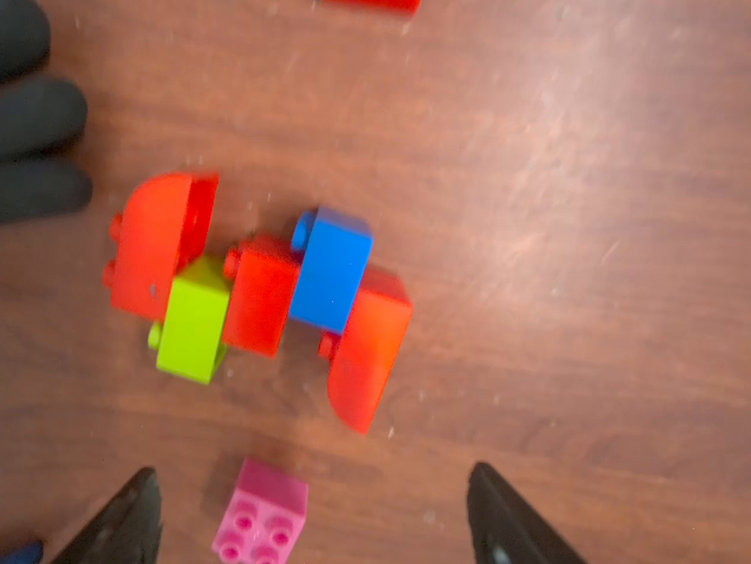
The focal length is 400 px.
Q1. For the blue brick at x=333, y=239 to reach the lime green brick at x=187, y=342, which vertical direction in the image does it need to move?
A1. down

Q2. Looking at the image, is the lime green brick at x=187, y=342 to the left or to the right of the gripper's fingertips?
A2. left

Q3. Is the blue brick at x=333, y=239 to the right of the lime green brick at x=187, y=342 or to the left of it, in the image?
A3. right

